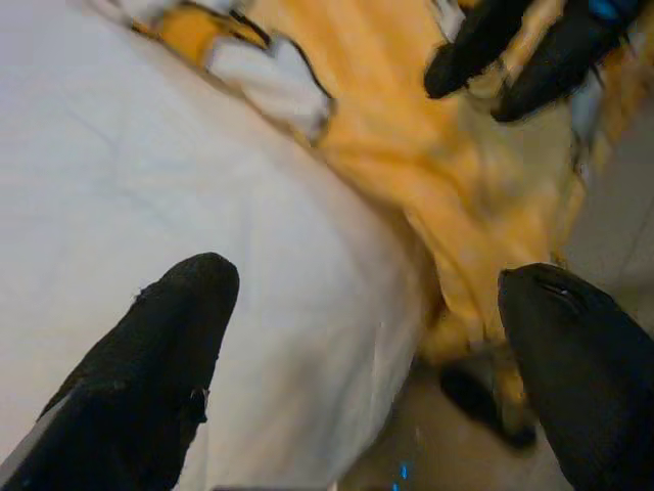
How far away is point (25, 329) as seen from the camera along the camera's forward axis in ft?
0.75

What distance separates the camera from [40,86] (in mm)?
322

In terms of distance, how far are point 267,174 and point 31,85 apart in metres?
0.21

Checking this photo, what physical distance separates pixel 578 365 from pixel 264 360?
7.19 inches

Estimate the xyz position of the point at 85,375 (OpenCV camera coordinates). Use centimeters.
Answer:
(-3.5, 1.9, 6.0)

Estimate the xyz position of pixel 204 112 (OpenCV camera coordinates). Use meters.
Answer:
(-0.089, -0.097, 0.299)

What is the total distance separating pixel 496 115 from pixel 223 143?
0.18 m

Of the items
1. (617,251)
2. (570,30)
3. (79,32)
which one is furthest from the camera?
(617,251)

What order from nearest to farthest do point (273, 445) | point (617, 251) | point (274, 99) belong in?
1. point (273, 445)
2. point (274, 99)
3. point (617, 251)

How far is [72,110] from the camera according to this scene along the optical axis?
0.31 metres

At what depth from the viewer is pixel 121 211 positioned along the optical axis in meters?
0.26

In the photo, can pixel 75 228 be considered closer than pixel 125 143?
Yes

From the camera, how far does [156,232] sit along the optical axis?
254 mm

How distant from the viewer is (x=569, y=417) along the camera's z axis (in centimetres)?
7.3

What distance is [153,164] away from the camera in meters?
0.28

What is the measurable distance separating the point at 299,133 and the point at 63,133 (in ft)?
0.56

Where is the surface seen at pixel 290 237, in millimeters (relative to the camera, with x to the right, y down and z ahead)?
(-24, -6, 257)

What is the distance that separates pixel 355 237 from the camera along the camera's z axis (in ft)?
0.87

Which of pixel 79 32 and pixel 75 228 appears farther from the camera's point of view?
pixel 79 32

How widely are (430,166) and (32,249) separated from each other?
0.802 ft

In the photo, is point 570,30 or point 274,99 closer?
point 570,30

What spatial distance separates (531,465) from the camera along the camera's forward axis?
75.4cm

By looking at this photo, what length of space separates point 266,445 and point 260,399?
24mm
